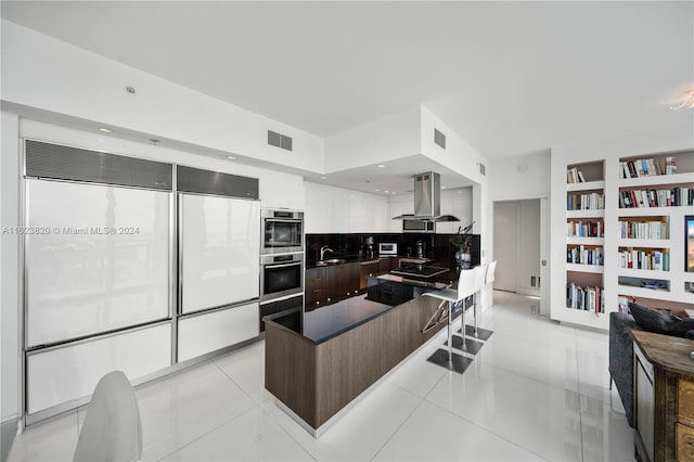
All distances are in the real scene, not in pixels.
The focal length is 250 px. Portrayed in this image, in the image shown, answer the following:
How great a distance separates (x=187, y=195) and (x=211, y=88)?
3.54 feet

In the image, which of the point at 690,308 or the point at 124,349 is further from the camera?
the point at 690,308

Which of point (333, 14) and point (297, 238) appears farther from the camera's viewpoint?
point (297, 238)

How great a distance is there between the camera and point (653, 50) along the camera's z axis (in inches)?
71.4

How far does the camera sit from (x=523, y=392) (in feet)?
7.51

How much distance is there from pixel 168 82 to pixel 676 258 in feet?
20.2

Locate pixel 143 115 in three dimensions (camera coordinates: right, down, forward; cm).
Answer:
(-172, -98, 209)

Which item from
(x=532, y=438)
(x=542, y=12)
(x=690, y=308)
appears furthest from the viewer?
(x=690, y=308)

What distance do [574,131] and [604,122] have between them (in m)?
0.31

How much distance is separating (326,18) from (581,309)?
200 inches

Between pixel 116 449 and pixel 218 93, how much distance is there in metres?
2.65

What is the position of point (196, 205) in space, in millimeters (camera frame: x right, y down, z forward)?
(-1605, -272, 2639)

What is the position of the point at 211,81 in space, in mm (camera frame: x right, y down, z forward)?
(-1208, -1334, 2209)

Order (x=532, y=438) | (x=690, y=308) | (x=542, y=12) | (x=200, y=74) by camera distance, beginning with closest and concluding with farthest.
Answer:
(x=542, y=12)
(x=532, y=438)
(x=200, y=74)
(x=690, y=308)

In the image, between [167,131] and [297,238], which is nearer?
[167,131]

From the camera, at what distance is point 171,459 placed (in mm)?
1615

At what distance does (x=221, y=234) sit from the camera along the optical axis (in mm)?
2844

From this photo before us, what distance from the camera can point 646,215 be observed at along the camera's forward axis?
335 centimetres

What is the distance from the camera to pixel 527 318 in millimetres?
4227

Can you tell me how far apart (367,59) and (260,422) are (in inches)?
115

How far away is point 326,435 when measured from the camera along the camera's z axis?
1.80m

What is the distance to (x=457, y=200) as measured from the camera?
4.96 m

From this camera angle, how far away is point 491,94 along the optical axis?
94.0 inches
